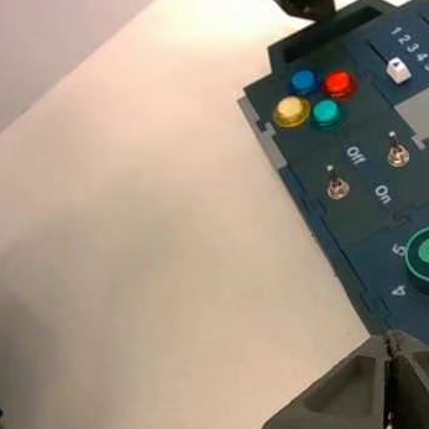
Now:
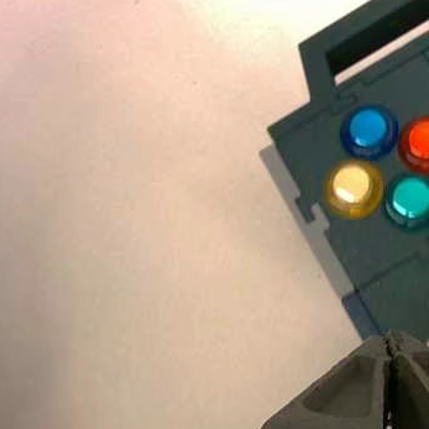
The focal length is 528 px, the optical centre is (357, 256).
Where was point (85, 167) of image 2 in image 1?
[163, 250]
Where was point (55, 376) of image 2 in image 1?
[113, 420]
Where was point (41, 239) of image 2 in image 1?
[118, 306]
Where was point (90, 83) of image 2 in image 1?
[175, 190]
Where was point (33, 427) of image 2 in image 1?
out of view
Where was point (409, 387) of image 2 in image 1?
on the gripper
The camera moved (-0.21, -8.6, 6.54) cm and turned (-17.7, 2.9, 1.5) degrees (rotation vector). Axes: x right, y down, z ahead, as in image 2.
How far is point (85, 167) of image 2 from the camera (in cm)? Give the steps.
Match in image 1: (163, 250)
Lens distortion: small
Corrected for the turn = (163, 250) rotated by (17.7, -2.9, -1.5) degrees = (118, 85)
Shift in y = 85 - 167 = -82 px
Pixels from centre = 85 - 256 = -171 px
Depth = (focal length * move down - pixels from centre * move ahead) / shift = (528 * (-8.6) - (-171) * 6.54) / (-82) = (-4540.8 - (-1118.34)) / (-82) = -3422.46 / (-82) = 41.7 cm
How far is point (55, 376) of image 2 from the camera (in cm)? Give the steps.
Match in image 1: (113, 420)
Lens distortion: small
Corrected for the turn = (113, 420) rotated by (17.7, -2.9, -1.5) degrees = (94, 260)
Shift in y = 260 - 376 = -116 px
Pixels from centre = 260 - 256 = 4 px
Depth = (focal length * move down - pixels from centre * move ahead) / shift = (528 * (-8.6) - 4 * 6.54) / (-116) = (-4540.8 - 26.16) / (-116) = -4566.96 / (-116) = 39.4 cm
